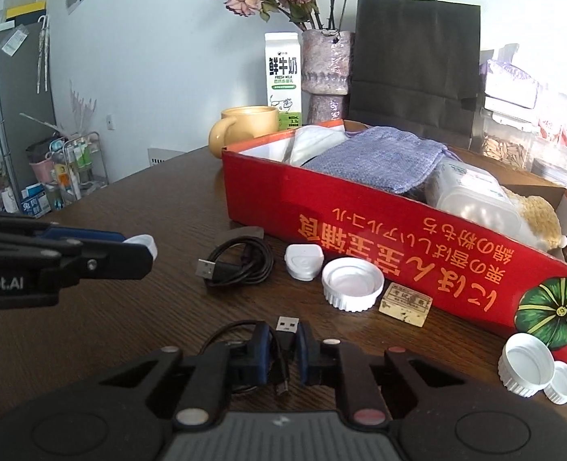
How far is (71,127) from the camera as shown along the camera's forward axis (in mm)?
1750

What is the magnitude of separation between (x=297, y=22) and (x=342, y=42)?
111 millimetres

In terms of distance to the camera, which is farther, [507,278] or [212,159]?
[212,159]

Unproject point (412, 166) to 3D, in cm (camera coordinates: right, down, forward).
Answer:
(9.4, -4.8, 20.3)

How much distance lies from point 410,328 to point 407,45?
1.743 feet

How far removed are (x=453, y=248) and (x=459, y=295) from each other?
0.035 metres

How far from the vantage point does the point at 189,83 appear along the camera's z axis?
0.953 meters

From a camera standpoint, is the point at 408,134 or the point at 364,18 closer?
the point at 408,134

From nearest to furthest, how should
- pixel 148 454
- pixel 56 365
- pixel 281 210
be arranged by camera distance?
1. pixel 148 454
2. pixel 56 365
3. pixel 281 210

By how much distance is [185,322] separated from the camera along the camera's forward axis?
18.0 centimetres

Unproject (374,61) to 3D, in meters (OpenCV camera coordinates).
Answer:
(0.178, -0.339, 0.512)

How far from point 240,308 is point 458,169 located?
0.192 metres

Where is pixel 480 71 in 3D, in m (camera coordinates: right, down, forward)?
(0.348, -0.292, 0.398)

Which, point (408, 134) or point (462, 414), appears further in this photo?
point (408, 134)

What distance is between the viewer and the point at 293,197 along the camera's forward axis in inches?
8.93

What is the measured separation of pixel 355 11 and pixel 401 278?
0.642 meters

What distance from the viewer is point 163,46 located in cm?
94.1

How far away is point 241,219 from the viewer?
28.2 cm

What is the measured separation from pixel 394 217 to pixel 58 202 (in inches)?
92.28

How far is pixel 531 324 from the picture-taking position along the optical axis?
0.137 meters

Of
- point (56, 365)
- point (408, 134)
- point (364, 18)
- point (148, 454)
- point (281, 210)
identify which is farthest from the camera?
point (364, 18)

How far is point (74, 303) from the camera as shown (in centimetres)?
19.1

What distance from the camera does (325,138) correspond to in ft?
0.960
